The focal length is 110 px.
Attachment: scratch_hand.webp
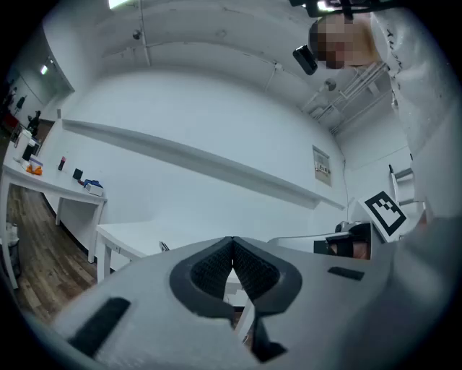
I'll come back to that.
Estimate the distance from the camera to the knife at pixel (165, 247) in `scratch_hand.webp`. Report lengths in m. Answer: about 0.395 meters
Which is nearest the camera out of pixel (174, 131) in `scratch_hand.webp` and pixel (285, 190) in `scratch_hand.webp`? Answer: pixel (174, 131) in `scratch_hand.webp`
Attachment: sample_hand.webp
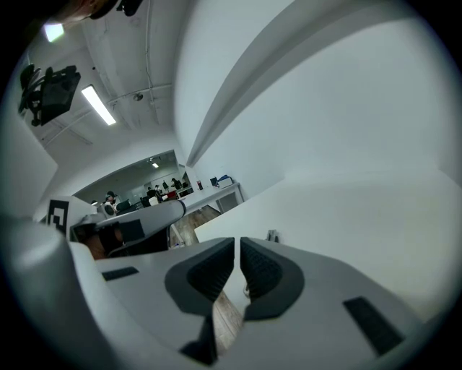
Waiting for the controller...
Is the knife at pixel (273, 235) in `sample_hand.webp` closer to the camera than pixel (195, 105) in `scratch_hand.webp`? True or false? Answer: true
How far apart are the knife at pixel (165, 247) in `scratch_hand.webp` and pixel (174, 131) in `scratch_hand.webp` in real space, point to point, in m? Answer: about 0.949 meters
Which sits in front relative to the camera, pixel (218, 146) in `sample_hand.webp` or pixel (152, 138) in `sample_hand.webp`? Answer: pixel (218, 146) in `sample_hand.webp`
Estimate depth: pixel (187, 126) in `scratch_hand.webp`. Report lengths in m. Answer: about 0.942 meters
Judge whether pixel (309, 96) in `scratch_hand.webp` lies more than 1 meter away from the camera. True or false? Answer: true
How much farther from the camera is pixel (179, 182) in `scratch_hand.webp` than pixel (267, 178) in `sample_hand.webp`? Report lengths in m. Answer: 0.153 meters
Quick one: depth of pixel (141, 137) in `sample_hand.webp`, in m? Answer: about 2.717 meters
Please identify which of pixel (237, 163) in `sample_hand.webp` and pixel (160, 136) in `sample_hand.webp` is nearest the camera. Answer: pixel (237, 163) in `sample_hand.webp`
